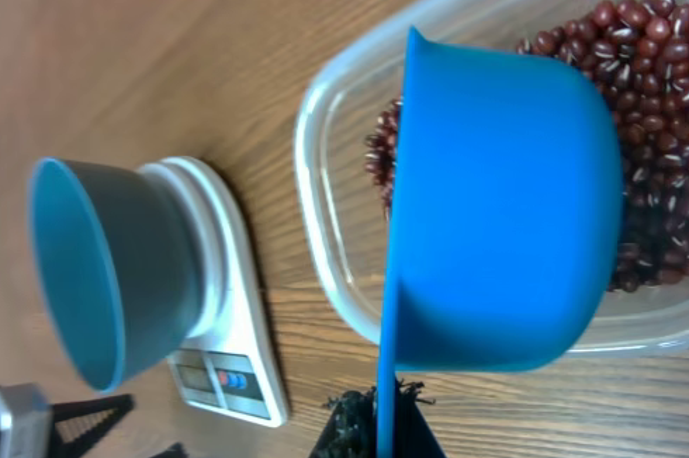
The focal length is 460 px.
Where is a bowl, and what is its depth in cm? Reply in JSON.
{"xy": [671, 321], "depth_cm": 12.4}
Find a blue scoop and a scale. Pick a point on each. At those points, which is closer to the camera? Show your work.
Blue scoop: at (506, 221), depth: about 9.6 cm
Scale: at (221, 363), depth: about 37.1 cm
Compare the depths: 9.6 < 37.1
Closer: blue scoop
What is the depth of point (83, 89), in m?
0.506
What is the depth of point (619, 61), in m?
0.142
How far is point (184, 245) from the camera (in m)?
0.311
